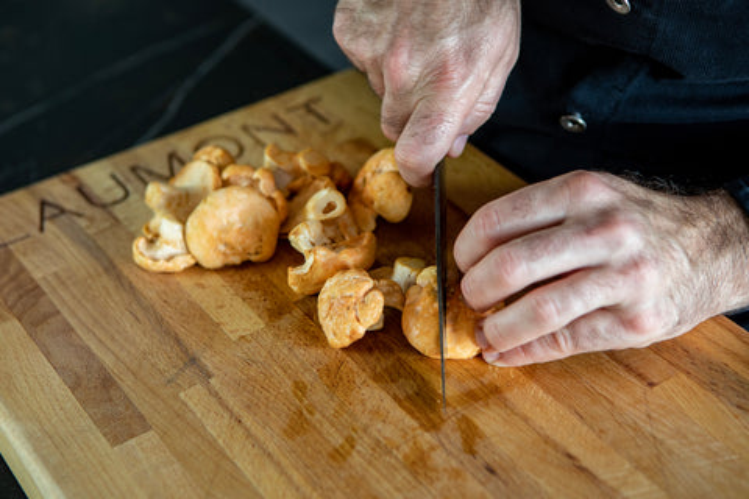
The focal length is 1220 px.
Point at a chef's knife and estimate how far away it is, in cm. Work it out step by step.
Pixel: (440, 262)
Opposite edges: (440, 162), (443, 409)
Apparent size = √((443 − 440)² + (409 − 162)²) = 247 px
Real size ≈ 12.1 cm
Distance from the camera = focal length × real size / apparent size = 1220 × 12.1 / 247 = 59.8 cm
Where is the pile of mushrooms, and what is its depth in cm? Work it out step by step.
Pixel: (314, 228)
Opposite edges: (155, 181), (479, 315)
Apparent size = √((479 − 155)² + (315 − 181)²) = 351 px
Real size ≈ 18.6 cm
Distance from the camera = focal length × real size / apparent size = 1220 × 18.6 / 351 = 64.6 cm
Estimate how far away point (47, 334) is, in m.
0.62
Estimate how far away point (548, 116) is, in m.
0.72
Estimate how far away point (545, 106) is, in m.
0.72
